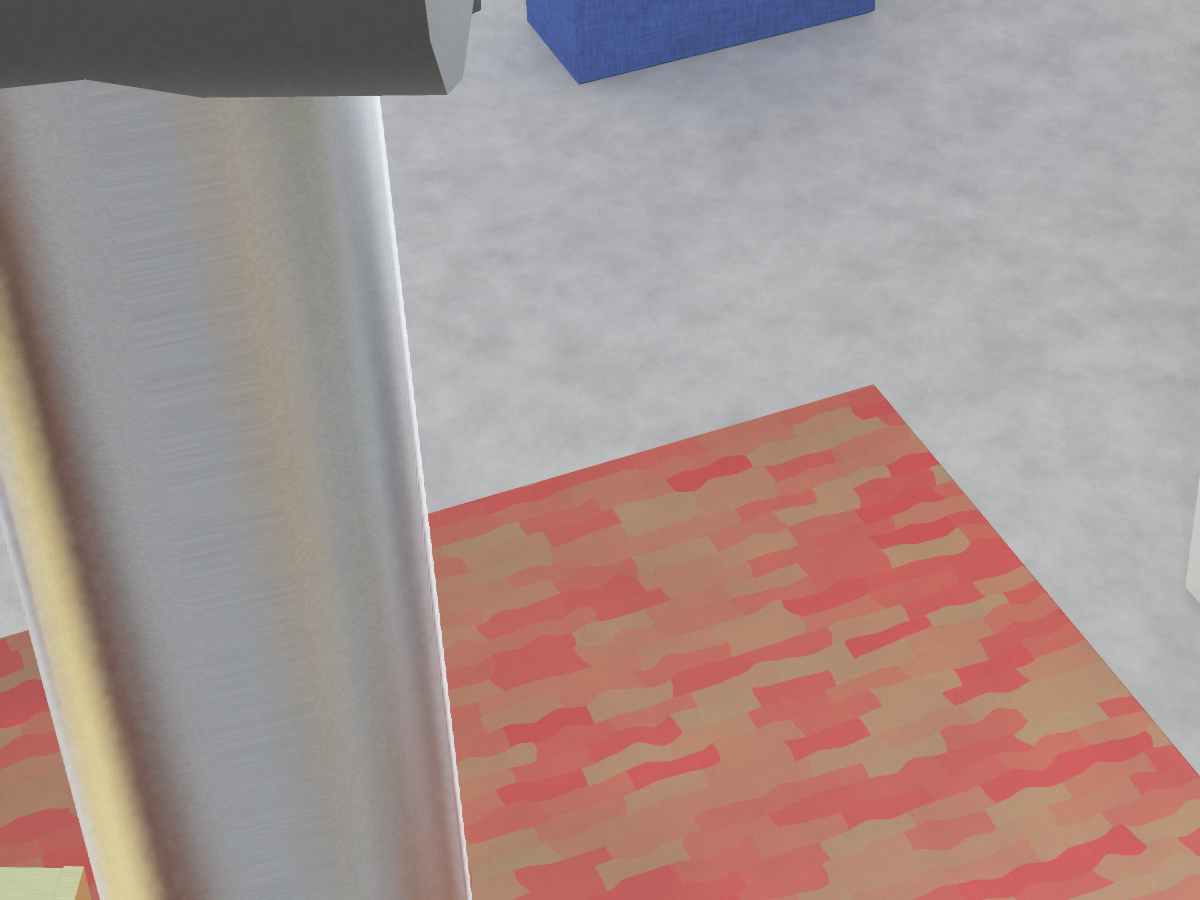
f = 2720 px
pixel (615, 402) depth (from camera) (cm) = 294
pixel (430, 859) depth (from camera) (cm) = 58
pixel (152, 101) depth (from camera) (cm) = 42
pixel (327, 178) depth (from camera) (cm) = 45
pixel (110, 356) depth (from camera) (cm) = 45
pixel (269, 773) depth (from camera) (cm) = 53
